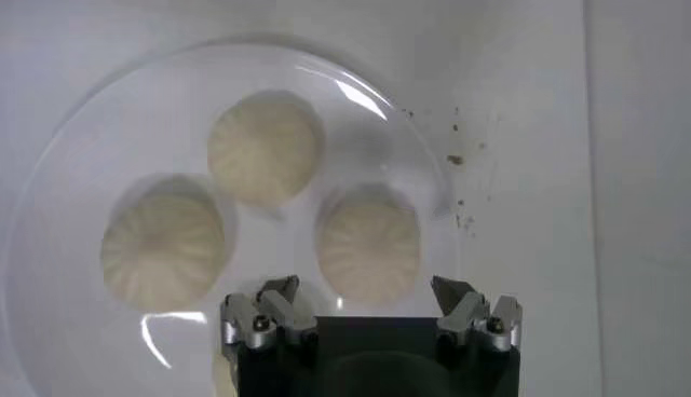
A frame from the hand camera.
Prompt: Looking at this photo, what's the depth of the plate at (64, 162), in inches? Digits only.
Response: 9.3

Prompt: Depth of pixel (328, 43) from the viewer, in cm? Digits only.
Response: 29.1

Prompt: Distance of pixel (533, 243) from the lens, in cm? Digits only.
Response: 31.9

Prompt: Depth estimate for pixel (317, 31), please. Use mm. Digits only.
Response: 290

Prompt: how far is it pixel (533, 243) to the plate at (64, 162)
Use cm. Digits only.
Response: 37.5

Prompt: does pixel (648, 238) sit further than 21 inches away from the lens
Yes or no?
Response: no

